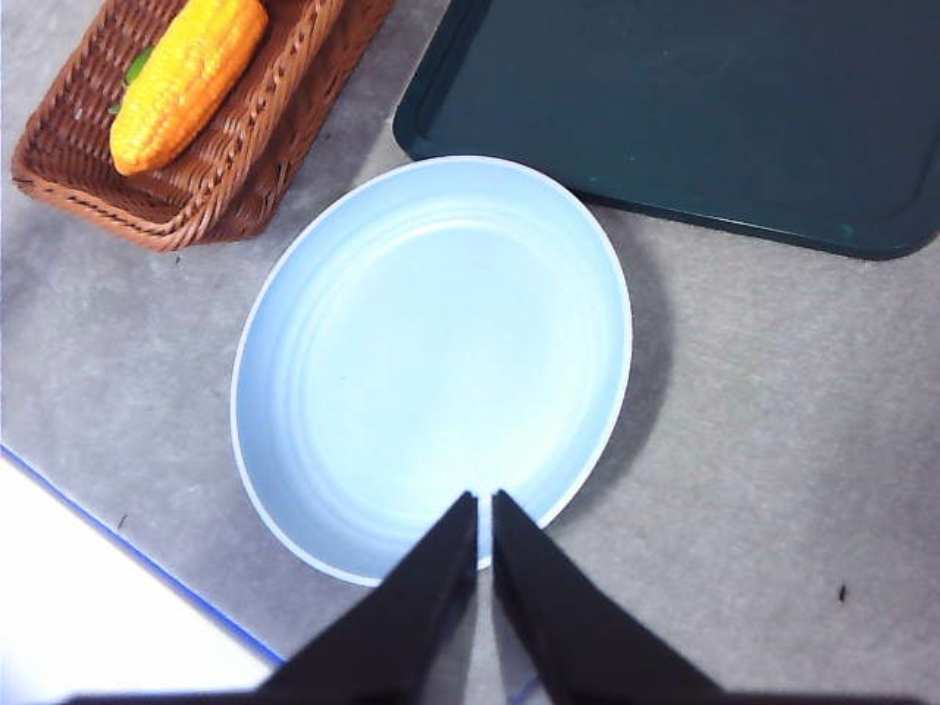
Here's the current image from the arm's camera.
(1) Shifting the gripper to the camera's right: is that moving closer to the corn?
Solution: no
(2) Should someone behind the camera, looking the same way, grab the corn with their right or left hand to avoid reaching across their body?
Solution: left
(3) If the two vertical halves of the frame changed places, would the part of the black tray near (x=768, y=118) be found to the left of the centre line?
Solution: yes
